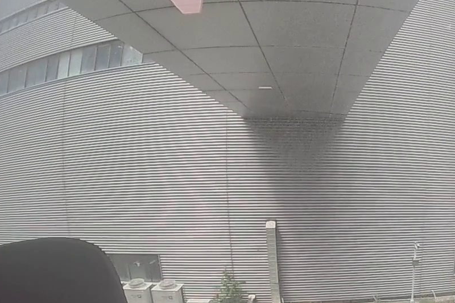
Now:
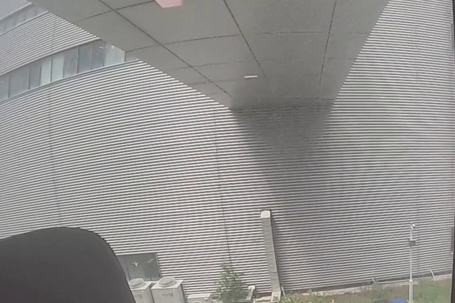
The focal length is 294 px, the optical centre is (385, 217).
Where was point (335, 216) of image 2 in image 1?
[340, 231]
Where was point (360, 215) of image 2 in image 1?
[366, 231]
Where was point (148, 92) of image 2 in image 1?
[162, 95]
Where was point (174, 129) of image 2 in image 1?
[185, 133]
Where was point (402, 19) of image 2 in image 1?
[418, 40]
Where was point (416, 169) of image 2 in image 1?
[423, 188]
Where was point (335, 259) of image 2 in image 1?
[338, 274]
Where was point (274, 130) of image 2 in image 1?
[285, 141]
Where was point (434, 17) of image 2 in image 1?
[450, 38]
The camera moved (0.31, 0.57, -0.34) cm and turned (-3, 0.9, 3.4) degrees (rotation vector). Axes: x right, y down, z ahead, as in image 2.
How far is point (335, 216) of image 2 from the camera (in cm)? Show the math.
In image 1: (340, 231)
Lens distortion: small
Corrected for the turn = (340, 231) rotated by (3, -0.9, -3.4) degrees = (336, 218)
Parallax in y = 218 - 216 = 2 px, too small to triangulate
Depth: about 64.6 cm
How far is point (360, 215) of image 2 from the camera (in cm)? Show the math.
In image 1: (366, 231)
Lens distortion: small
Corrected for the turn = (366, 231) rotated by (3, -0.9, -3.4) degrees = (362, 217)
Parallax in x = 362 - 360 = 2 px, too small to triangulate
Depth: about 65.9 cm
